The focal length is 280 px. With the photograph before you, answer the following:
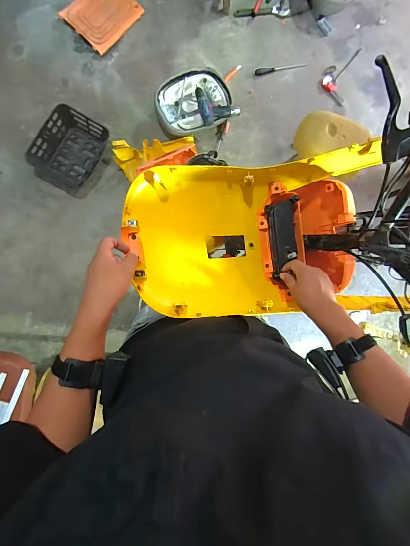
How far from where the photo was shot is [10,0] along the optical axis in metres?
1.323

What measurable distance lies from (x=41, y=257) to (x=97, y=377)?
3.571 ft

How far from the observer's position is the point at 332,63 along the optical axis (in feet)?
5.154

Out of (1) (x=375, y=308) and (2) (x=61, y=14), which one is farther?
(2) (x=61, y=14)

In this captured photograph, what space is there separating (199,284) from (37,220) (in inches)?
41.77

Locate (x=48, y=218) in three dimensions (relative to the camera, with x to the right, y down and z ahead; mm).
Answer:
(-716, -250, 1294)

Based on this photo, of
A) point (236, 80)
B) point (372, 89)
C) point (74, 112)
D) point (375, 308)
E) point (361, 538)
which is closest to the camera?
point (361, 538)

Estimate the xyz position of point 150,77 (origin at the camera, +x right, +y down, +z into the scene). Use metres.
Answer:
(-0.258, -0.931, 1.350)

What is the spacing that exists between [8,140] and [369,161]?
1.476 meters

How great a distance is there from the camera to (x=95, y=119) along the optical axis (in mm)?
1373

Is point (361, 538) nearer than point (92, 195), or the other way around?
point (361, 538)

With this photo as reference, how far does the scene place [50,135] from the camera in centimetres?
125.4

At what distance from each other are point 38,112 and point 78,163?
0.287 m

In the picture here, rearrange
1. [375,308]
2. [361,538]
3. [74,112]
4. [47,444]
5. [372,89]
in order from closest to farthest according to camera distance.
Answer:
[361,538] → [47,444] → [375,308] → [74,112] → [372,89]

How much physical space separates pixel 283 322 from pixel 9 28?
76.02 inches

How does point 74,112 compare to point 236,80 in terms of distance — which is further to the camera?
point 236,80

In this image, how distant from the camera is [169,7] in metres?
1.330

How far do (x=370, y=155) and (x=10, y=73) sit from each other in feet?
5.040

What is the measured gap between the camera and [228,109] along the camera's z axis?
4.272 ft

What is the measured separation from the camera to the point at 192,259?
1.946ft

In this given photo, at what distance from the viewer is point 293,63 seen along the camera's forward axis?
1.446 metres

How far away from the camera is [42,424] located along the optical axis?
0.363 metres

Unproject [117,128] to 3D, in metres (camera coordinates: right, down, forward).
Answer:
(-0.430, -0.707, 1.387)
